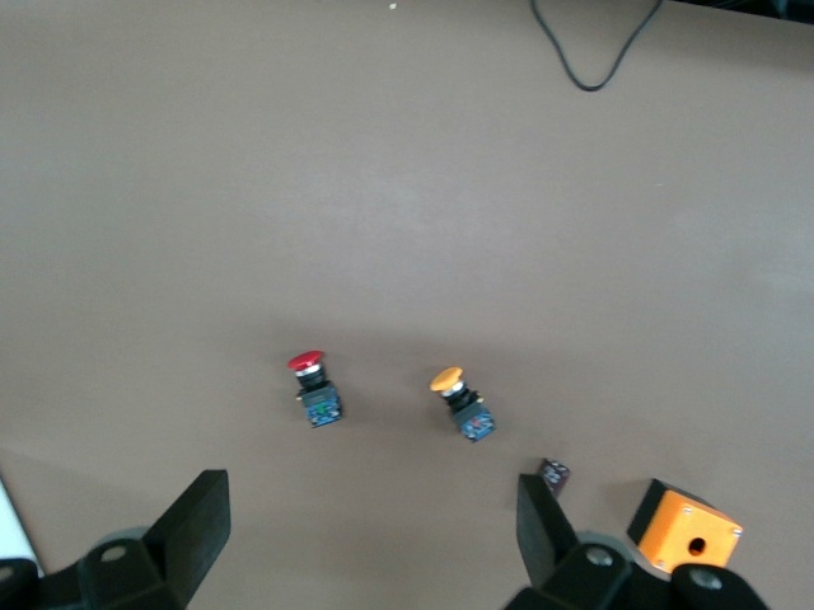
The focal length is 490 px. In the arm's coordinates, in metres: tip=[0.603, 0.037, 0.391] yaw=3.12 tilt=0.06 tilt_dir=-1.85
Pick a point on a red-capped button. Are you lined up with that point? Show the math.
Red-capped button: at (309, 359)
Spot straight below the gripper: (391, 341)
Offset right in the picture ≈ -0.089 m
Offset up in the picture ≈ -0.014 m
Picture right, in the arm's axes = (cos(yaw), sin(yaw)) = (cos(3.12), sin(3.12)) = (-1.000, 0.022)
Picture up, in the arm's axes = (-sin(yaw), cos(yaw)) = (-0.022, -1.000)
Move = offset right * picture right + offset up * picture up = -0.089 * (-1.000, 0.022) + (-0.014) * (-0.022, -1.000) = (0.089, 0.012) m
Goal = tip + move = (0.603, 0.037) + (0.089, 0.012) = (0.692, 0.049) m
Length of the move = sqrt(0.089^2 + 0.012^2) = 0.090 m
Lined up (within 0.02 m)? 0.090 >= 0.02, so no
